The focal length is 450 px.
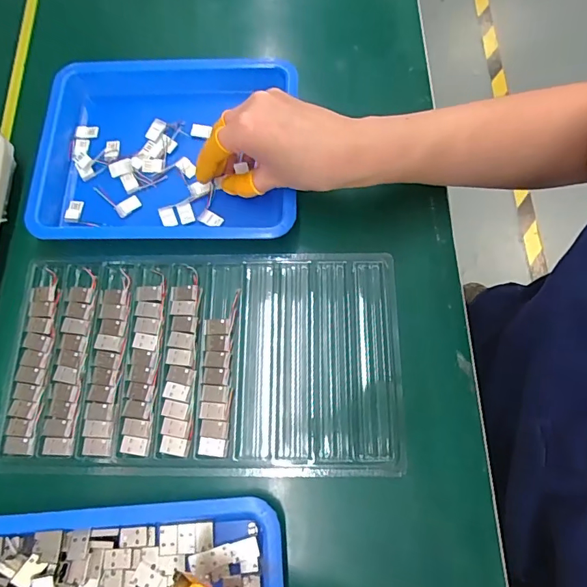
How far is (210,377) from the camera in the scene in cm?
33.0

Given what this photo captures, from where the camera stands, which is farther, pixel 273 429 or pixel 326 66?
pixel 326 66

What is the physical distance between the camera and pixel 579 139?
0.329 m

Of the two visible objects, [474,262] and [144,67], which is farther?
[474,262]

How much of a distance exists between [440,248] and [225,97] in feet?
0.783

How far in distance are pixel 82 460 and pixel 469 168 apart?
35.4cm

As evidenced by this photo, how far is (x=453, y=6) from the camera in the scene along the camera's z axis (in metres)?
1.481

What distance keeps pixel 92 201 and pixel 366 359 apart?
0.264m

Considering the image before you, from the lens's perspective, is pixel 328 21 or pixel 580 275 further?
pixel 328 21

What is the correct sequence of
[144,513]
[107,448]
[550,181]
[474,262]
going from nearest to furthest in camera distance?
[144,513], [107,448], [550,181], [474,262]

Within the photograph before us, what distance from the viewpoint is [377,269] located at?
35.2 cm

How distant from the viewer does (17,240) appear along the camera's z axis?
0.364 meters

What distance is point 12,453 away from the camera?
318 mm

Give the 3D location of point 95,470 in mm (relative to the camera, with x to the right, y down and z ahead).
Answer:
(-141, 126, 318)

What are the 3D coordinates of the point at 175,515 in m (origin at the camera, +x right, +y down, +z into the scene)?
(-0.077, 0.144, 0.289)

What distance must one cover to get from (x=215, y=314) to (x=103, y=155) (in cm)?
18.1

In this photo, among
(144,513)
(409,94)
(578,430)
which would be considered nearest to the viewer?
(578,430)

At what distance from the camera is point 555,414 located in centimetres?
22.8

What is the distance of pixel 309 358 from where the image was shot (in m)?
0.347

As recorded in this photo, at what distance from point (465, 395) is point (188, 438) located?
0.203 m

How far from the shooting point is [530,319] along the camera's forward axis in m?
0.271

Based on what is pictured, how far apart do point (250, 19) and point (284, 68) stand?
101 millimetres

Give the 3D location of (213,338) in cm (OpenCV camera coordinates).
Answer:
(-6.1, 3.4, 33.9)
